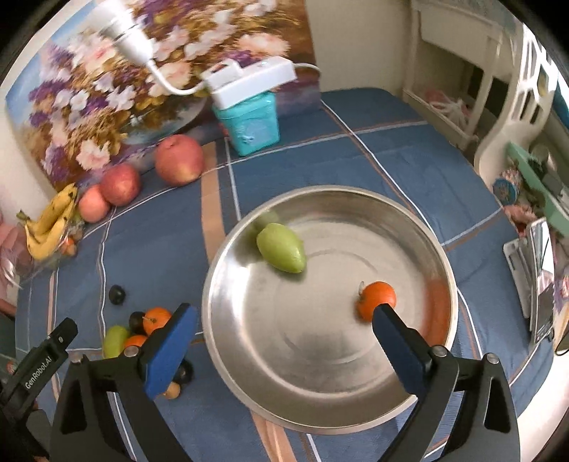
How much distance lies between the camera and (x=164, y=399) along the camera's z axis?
16.2cm

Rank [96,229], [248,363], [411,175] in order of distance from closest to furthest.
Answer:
[248,363]
[411,175]
[96,229]

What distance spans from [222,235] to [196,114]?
0.730 feet

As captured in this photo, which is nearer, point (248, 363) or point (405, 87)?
point (248, 363)

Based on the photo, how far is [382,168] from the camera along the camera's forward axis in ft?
0.841

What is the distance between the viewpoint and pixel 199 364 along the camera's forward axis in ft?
0.586

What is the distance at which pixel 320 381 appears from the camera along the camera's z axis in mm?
161

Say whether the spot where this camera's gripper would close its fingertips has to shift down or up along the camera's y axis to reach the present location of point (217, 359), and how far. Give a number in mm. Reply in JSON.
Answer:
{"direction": "down", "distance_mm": 56}

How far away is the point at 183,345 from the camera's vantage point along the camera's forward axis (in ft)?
0.283

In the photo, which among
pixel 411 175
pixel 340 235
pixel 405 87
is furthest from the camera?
pixel 405 87

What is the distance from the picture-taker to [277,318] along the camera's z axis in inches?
7.62

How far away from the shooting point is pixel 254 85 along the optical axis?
8.61 inches

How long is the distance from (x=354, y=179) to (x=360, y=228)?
73 millimetres

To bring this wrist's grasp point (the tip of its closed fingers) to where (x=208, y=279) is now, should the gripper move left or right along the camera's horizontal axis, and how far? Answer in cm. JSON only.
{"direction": "left", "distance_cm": 6.8}

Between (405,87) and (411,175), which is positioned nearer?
(411,175)

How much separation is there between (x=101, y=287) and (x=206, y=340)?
0.704ft

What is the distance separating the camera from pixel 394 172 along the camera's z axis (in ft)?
0.824

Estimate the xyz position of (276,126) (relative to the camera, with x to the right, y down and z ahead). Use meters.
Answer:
(-0.010, -0.169, 0.282)

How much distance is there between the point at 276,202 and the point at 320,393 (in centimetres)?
18.4

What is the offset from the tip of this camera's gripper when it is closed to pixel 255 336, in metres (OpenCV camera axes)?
(-0.027, 0.048, 0.057)

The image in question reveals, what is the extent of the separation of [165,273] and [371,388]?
0.807 ft

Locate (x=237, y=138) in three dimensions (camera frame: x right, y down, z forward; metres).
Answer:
(-0.064, -0.145, 0.268)

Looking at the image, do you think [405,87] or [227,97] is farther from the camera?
[405,87]

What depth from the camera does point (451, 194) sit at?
0.739 feet

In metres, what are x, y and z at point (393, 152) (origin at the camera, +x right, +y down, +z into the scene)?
(0.160, -0.133, 0.269)

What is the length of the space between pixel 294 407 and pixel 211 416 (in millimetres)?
85

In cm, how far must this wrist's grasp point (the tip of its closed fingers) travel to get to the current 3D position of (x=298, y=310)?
7.2
